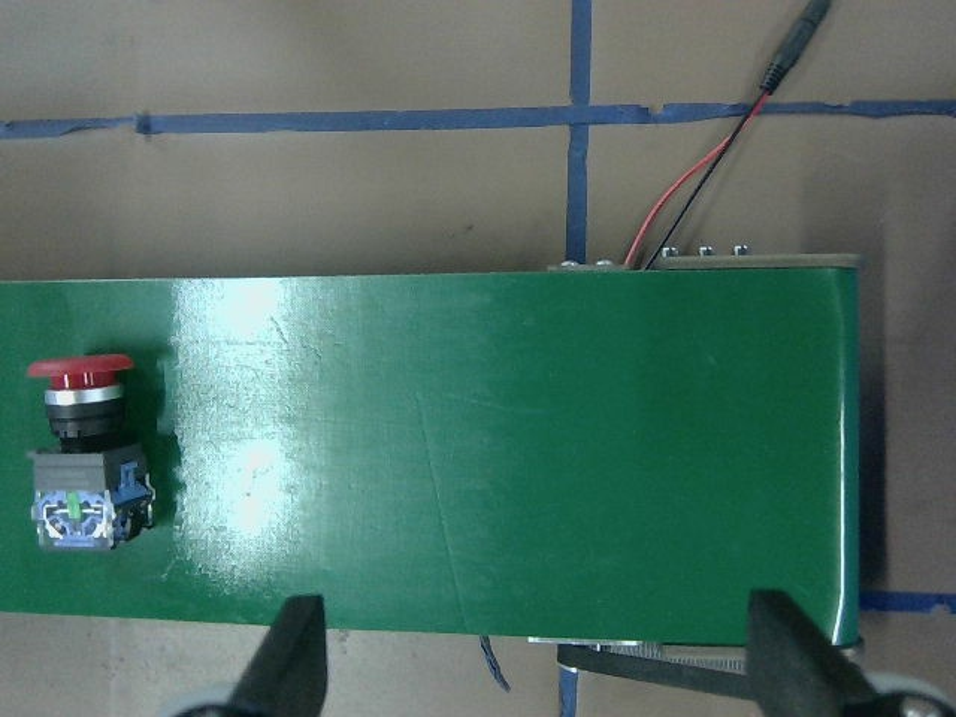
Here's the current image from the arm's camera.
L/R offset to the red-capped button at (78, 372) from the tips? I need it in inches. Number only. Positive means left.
+7

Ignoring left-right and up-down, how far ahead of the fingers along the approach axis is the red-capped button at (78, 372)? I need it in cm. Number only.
13

